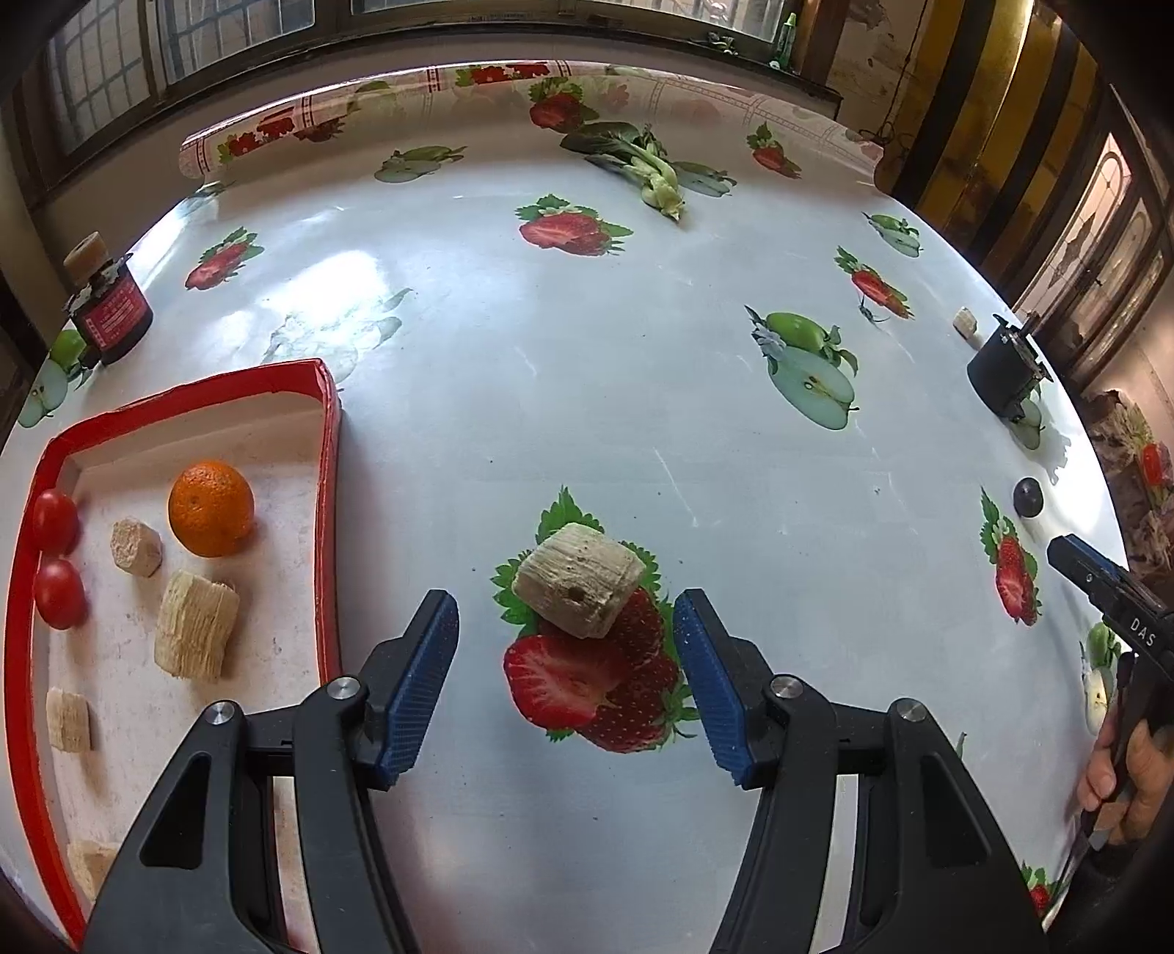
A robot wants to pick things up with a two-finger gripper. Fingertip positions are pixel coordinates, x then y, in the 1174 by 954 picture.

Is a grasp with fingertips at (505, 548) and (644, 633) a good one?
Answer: Yes

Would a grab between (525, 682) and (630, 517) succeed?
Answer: Yes

